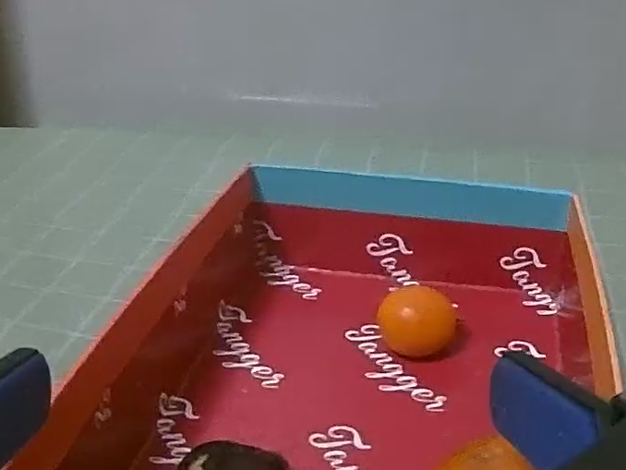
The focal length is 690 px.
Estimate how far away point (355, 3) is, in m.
0.530
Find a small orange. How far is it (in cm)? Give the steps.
Location: (416, 319)
Edge pixels: (378, 321), (456, 321)
Span in pixels = 456 - 378 = 78 px
Physical span ≈ 3.4 cm
Depth = focal length × physical span / span in pixels = 690 × 3.4 / 78 = 30.1 cm
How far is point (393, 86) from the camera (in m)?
0.549
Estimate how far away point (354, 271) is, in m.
0.355
